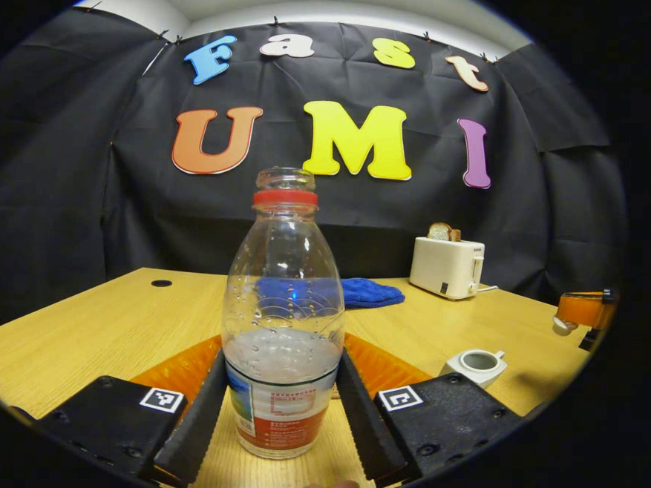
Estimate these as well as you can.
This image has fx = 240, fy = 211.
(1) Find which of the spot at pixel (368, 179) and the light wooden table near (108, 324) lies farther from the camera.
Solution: the spot at pixel (368, 179)
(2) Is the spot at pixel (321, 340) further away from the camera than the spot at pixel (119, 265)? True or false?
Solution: false
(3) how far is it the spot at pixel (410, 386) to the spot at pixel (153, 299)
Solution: 17.8 inches
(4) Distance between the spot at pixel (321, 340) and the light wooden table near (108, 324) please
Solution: 13.2 inches
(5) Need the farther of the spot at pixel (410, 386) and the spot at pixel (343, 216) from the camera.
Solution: the spot at pixel (343, 216)
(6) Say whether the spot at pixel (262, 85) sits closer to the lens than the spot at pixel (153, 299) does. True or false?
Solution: false
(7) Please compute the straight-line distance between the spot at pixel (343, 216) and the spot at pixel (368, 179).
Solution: 5.7 inches
